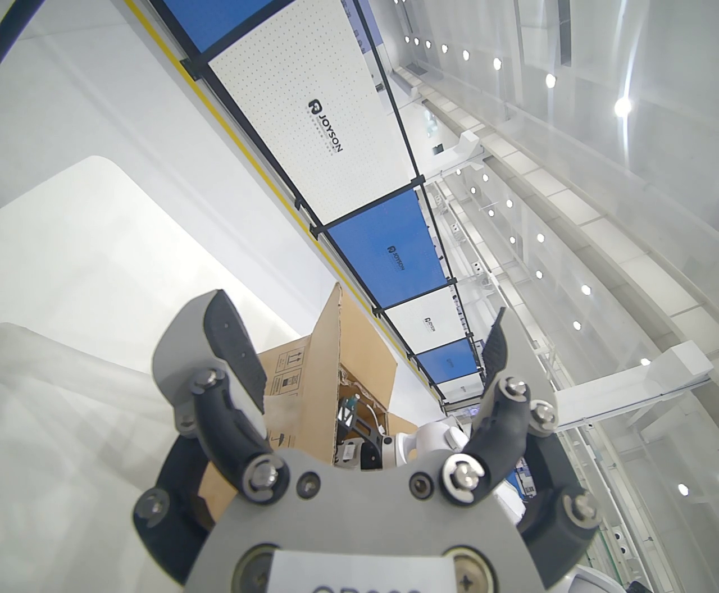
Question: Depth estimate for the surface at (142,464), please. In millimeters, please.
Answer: That's 285 mm.

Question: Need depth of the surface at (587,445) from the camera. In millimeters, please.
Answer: Around 6824 mm.

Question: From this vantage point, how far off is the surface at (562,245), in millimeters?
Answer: 7164 mm, roughly.

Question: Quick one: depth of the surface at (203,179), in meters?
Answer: The surface at (203,179) sits about 1.455 m away.

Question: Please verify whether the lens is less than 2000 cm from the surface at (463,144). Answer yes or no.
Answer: Yes

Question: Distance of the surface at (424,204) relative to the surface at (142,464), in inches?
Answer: About 102.5 in, straight-line.

